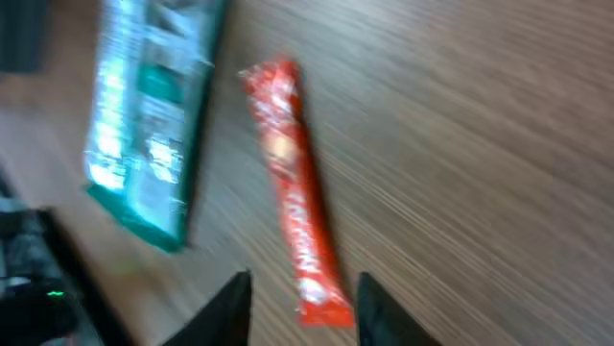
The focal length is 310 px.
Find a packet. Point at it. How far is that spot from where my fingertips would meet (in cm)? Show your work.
Where the fingertips would meet: at (303, 286), depth ≈ 9.5 cm
Packet: at (271, 78), depth ≈ 18.2 cm
Forward = object depth - fingertip depth = 18.2 - 9.5 = 8.7 cm
Right of the fingertips ≈ -1.9 cm
Down from the fingertips ≈ -9.0 cm
Total distance = sqrt(forward^2 + right^2 + down^2) = sqrt(8.7^2 + (-1.9)^2 + (-9.0)^2) = 12.7 cm
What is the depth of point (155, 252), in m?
0.281
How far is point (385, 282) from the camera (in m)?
0.162
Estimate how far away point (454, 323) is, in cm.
14.5
